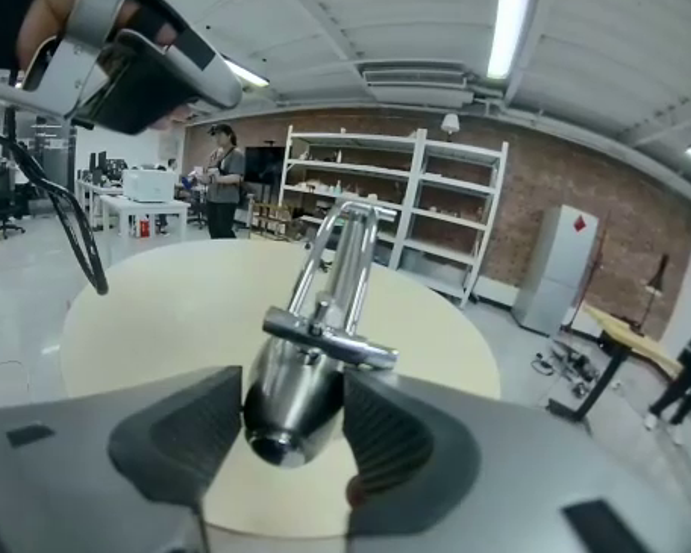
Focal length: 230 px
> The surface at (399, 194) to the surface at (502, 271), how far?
1.75 metres
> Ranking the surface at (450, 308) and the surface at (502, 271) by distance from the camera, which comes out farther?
The surface at (502, 271)
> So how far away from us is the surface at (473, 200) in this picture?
2.86 metres
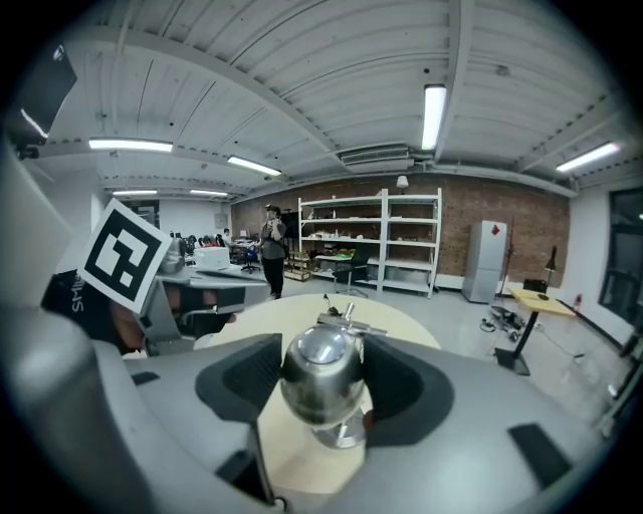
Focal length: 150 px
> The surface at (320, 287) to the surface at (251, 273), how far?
2.18 metres
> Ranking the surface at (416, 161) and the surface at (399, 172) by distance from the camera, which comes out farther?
The surface at (399, 172)
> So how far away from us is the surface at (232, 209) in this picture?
5.65 metres
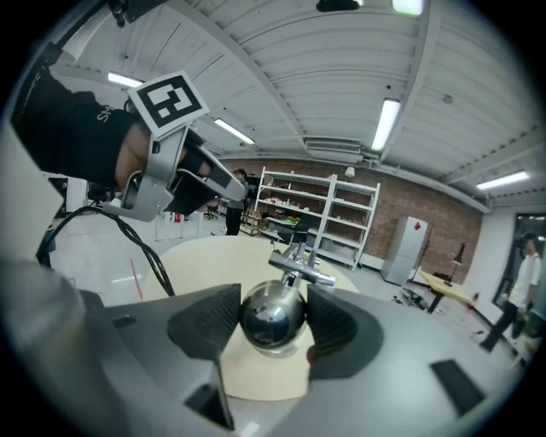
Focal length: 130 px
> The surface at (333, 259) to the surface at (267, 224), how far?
2.05 metres
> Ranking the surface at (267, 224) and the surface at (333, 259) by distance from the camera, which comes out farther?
The surface at (267, 224)
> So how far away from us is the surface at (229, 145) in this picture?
4.19 metres
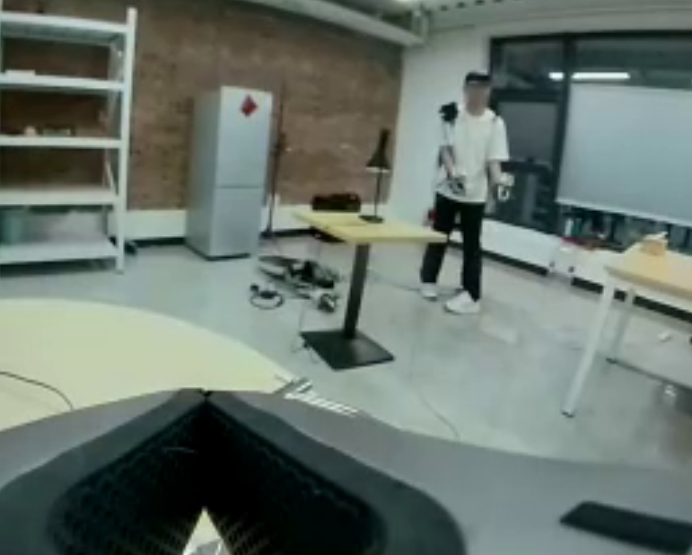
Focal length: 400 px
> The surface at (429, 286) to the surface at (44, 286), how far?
2.91 metres
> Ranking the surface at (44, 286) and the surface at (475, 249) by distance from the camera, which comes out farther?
The surface at (475, 249)
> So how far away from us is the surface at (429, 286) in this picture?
3.52 metres
